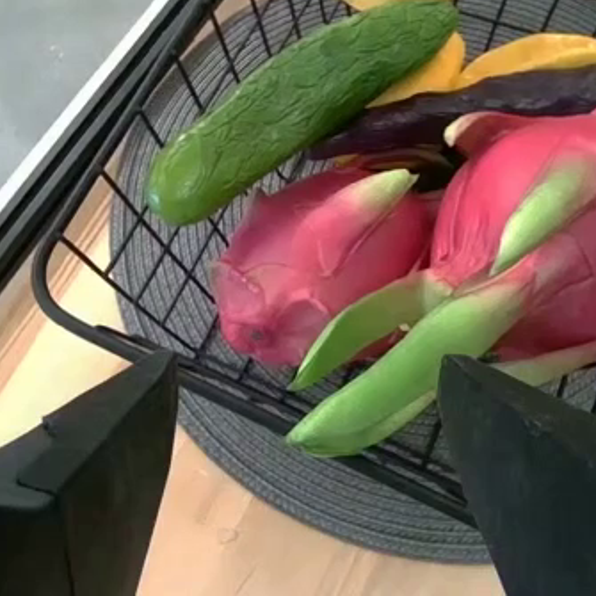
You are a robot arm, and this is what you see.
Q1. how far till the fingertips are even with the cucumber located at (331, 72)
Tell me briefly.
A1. Around 15.5 centimeters to go.

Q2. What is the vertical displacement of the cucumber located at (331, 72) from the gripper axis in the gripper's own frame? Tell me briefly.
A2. Offset is 5.6 centimeters up.

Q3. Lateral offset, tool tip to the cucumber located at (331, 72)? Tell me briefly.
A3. Something like 1.6 centimeters right.

